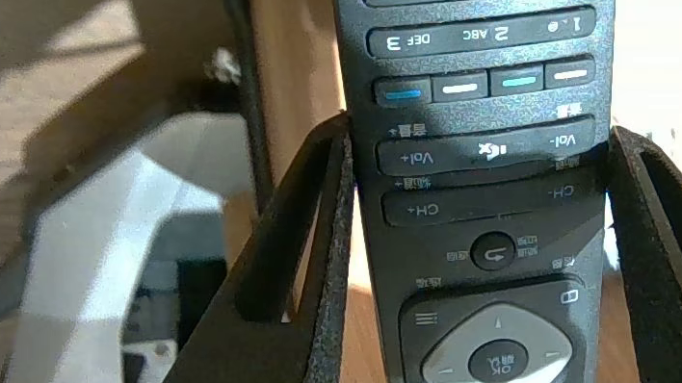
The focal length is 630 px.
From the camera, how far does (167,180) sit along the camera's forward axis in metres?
0.545

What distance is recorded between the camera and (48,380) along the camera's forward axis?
0.615 m

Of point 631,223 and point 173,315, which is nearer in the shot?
point 631,223

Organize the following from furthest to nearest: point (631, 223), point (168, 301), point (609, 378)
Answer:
point (168, 301) > point (609, 378) > point (631, 223)

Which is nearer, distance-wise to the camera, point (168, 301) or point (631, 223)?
point (631, 223)

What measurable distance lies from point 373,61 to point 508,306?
4.9 centimetres

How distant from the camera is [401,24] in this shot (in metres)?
0.093

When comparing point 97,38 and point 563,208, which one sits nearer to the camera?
point 563,208

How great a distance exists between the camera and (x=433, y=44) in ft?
0.306

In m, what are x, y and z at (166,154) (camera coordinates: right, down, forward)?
(-0.138, -0.031, 0.535)

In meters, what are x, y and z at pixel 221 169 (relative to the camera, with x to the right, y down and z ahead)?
(-0.098, -0.019, 0.552)

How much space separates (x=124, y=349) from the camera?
0.617 m

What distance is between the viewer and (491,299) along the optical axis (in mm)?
109

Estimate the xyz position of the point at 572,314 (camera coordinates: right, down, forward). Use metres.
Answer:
(0.042, 0.022, 0.111)

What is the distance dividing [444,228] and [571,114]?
0.092 ft

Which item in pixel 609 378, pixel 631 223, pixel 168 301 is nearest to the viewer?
pixel 631 223

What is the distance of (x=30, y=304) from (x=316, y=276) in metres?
0.579

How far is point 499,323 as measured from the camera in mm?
110

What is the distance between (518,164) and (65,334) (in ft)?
1.890

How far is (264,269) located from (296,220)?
0.41 inches

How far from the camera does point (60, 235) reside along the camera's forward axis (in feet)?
1.842

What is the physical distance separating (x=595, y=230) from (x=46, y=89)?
2.390 feet

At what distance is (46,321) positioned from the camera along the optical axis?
1.948 ft
